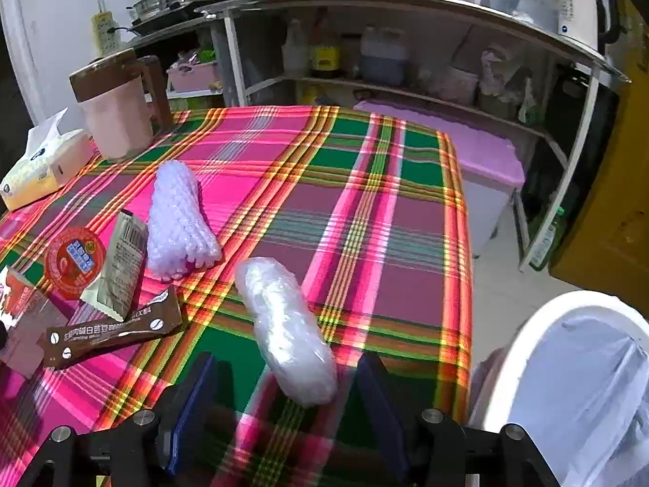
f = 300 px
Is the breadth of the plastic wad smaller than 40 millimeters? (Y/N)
Y

